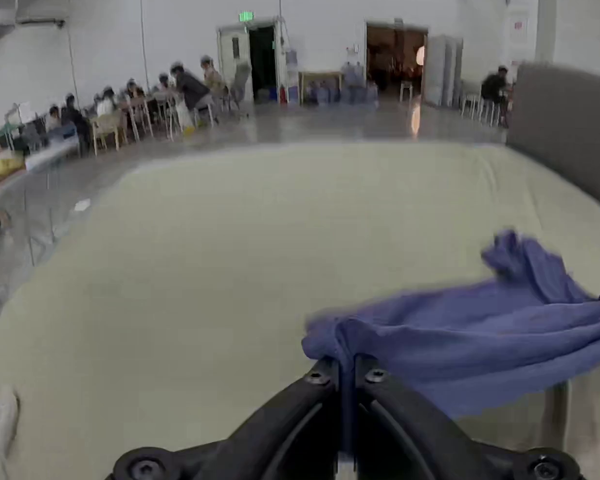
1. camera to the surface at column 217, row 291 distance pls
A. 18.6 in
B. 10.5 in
A
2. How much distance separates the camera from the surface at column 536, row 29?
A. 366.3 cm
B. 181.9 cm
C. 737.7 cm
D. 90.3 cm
A
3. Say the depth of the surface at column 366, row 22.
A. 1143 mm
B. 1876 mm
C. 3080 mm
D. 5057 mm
D
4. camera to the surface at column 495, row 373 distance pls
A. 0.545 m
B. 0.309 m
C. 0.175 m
C
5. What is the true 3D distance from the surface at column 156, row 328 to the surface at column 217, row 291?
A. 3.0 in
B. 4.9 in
B
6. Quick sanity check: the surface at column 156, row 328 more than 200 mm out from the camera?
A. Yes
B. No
A
